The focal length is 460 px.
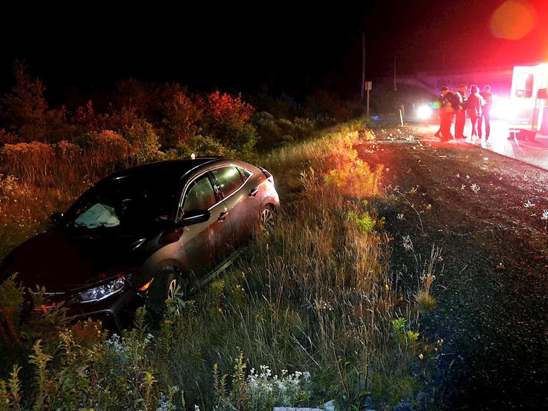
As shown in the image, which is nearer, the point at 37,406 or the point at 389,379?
the point at 37,406

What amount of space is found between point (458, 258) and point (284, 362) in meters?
2.89

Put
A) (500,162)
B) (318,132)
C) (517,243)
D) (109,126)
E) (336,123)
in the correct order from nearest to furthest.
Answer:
(517,243) < (500,162) < (109,126) < (318,132) < (336,123)

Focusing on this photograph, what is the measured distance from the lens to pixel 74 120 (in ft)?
58.2

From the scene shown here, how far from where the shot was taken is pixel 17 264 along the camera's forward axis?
4368mm

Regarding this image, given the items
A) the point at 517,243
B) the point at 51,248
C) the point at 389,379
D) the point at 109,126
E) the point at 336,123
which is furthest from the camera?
the point at 336,123

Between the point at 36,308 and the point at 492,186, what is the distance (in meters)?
8.39

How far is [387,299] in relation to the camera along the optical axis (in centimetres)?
429

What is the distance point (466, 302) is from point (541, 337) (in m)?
0.71

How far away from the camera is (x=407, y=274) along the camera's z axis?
5.01 meters

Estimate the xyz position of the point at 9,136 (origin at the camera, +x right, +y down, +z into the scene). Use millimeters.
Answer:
(-8251, -2166, 14023)

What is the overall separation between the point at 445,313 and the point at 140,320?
266 cm

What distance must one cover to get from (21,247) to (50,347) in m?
2.26

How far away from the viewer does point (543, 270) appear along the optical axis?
499 cm

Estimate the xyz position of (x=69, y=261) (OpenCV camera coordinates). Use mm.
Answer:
(-1923, 526, 4249)

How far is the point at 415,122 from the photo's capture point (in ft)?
87.1

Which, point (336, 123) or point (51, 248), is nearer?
point (51, 248)

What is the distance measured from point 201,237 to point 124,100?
17240 millimetres

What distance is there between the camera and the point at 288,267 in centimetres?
514

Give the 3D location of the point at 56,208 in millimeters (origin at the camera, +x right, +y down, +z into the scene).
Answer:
(-3965, 52, 8228)

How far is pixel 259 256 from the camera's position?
5.62m

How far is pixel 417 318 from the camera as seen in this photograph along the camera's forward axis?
3.94m

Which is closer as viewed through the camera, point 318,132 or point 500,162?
point 500,162
